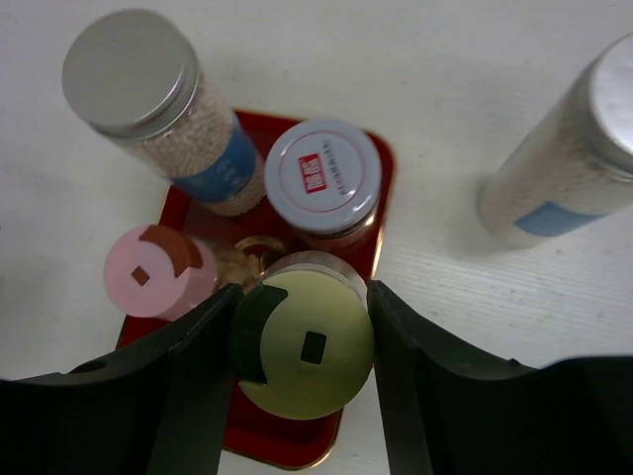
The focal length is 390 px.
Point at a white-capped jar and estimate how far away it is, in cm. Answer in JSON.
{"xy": [323, 170], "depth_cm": 20.2}
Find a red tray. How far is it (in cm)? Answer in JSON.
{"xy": [287, 444], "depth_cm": 26.3}
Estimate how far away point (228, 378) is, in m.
0.13
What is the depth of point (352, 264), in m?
0.28
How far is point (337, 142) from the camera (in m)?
0.20
